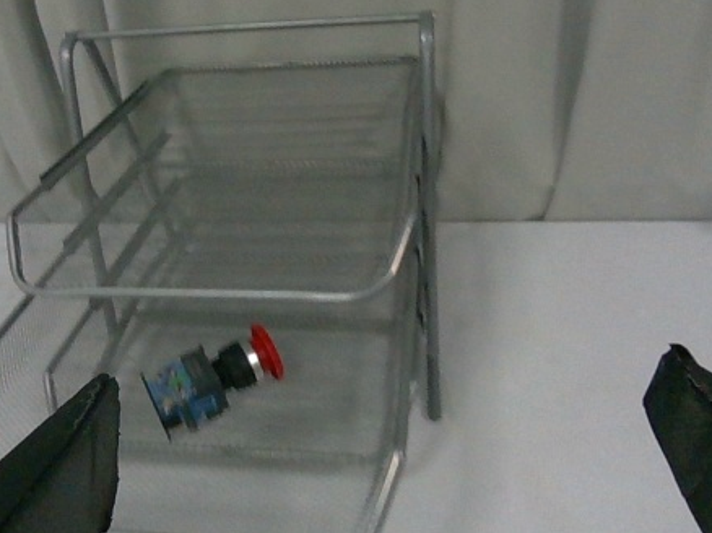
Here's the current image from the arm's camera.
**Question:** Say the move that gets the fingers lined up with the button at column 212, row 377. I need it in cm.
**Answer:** left 6.3, down 19.3

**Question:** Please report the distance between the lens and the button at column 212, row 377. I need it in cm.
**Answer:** 37.8

